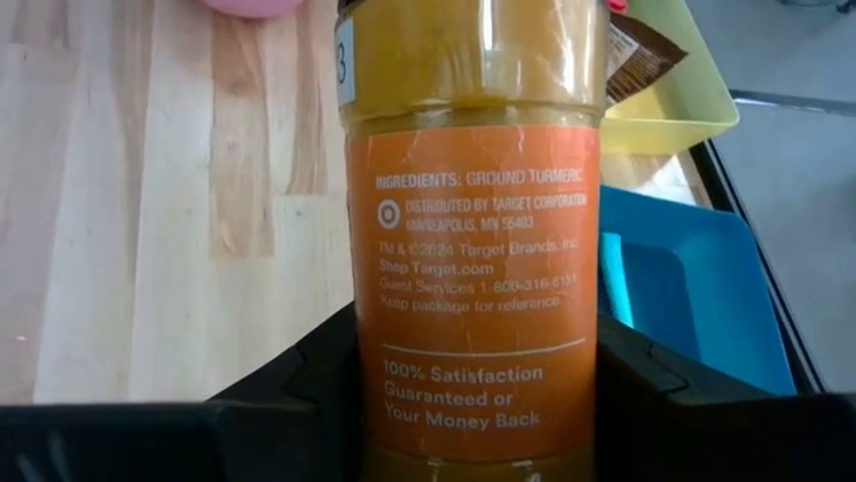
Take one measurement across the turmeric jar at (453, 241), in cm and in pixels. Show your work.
Actual size ≈ 4.0 cm
Endpoints: (351, 241), (597, 241)
Size in pixels = 597 − 351 = 246 px
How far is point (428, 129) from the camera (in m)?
0.062
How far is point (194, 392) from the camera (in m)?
0.268
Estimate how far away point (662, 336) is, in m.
0.383
